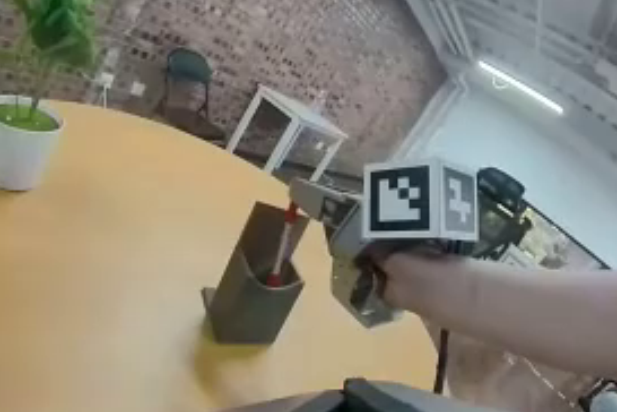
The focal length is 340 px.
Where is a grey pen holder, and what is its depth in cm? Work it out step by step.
Location: (245, 309)
Endpoints: (228, 261), (292, 300)
Apparent size = sqrt((292 - 228)^2 + (300 - 261)^2) = 75 px
Physical size: about 8.8 cm
Depth = focal length * physical size / apparent size = 340 * 8.8 / 75 = 39.9 cm
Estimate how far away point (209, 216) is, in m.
0.603
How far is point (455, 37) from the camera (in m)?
3.923
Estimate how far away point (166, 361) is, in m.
0.315
